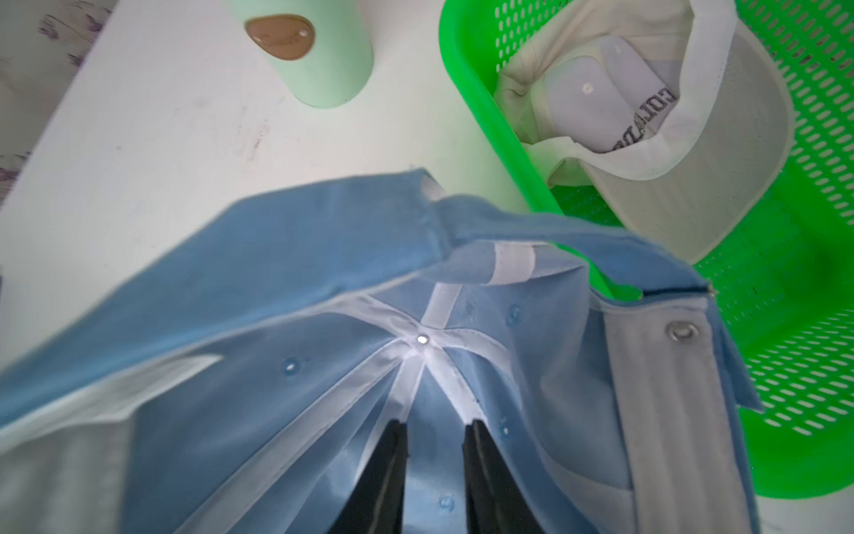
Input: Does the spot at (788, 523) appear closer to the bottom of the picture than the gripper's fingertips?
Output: yes
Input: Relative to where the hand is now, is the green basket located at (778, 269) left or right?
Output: right
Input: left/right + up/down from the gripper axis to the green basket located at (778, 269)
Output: right by 29.3 cm, down by 2.8 cm
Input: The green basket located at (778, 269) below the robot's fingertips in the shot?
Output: no
